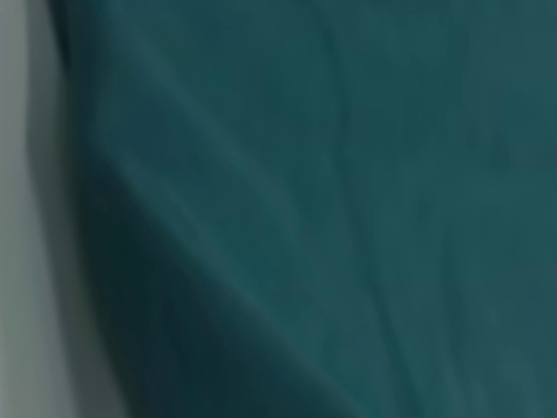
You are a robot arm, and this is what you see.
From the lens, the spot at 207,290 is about 206 mm away.
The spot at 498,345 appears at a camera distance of 305 mm.
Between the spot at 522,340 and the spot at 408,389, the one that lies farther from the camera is the spot at 522,340.
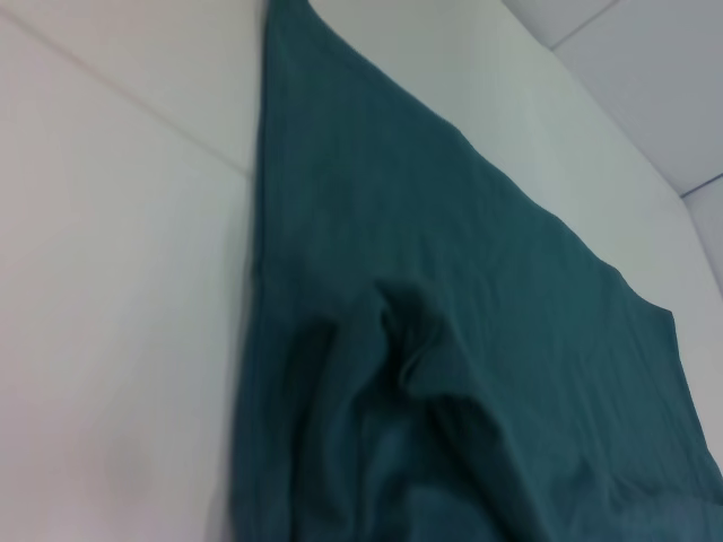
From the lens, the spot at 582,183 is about 737 mm away.
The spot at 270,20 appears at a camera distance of 407 mm.
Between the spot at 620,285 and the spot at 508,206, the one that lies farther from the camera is the spot at 620,285.
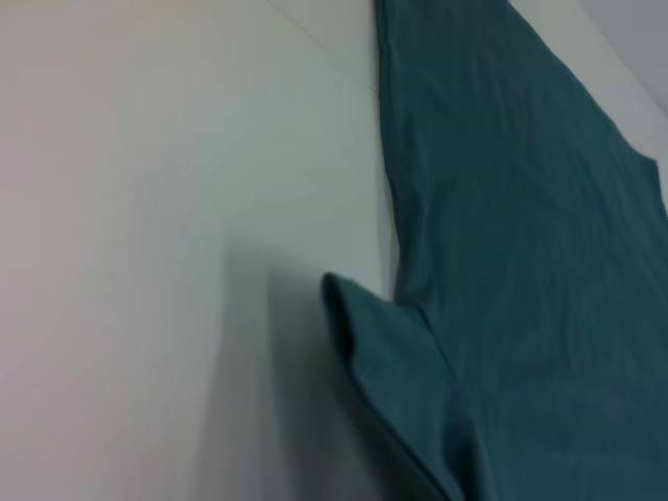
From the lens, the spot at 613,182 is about 639 mm away.
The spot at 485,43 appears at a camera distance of 525 mm.
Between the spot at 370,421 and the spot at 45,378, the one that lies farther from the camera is the spot at 370,421.
